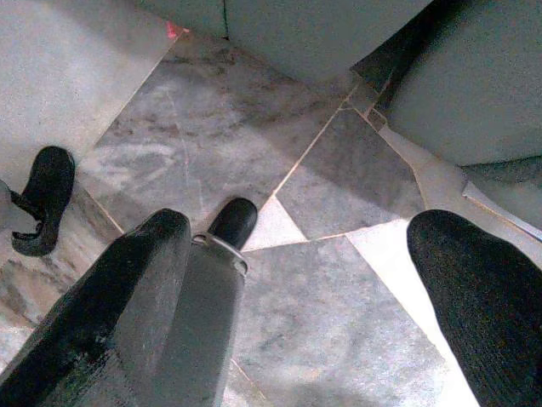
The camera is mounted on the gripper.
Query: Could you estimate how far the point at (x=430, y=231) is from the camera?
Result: Approximately 92 millimeters.
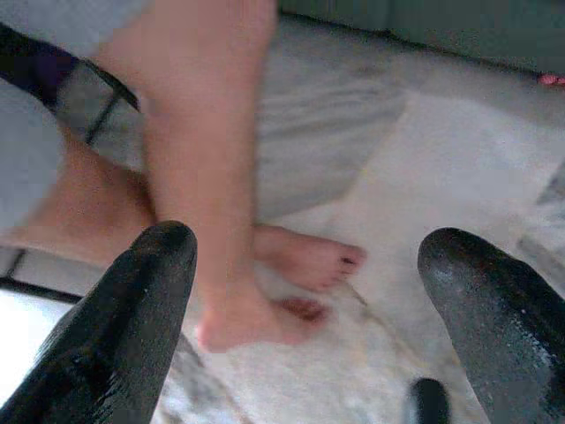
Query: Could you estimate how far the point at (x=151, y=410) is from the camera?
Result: Approximately 77 millimeters.
